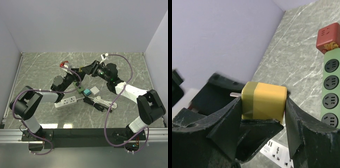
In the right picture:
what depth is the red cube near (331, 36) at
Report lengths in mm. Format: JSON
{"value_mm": 314}
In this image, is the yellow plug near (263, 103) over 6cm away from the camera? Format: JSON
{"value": true}
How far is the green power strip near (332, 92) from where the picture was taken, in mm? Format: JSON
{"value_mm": 289}
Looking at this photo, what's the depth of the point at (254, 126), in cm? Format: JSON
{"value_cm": 14}
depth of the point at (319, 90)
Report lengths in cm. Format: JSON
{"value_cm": 36}
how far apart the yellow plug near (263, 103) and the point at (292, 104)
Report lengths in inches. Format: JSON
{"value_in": 1}
